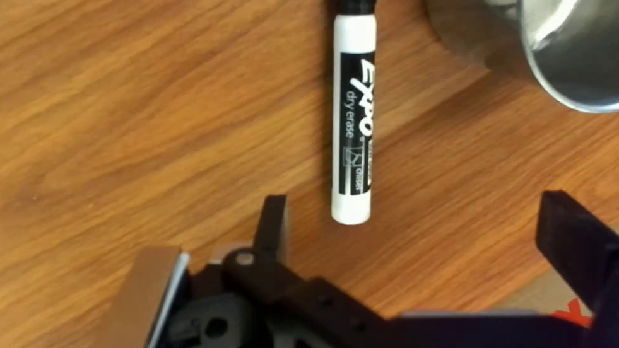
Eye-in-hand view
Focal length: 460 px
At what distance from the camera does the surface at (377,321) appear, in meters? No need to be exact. about 0.09 m
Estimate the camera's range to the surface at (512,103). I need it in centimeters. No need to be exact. about 23 cm
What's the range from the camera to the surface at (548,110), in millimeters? about 242 mm
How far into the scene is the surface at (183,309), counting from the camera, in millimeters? about 109 mm
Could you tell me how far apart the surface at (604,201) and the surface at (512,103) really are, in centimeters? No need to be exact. about 12 cm
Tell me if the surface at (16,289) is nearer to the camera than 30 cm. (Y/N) Y
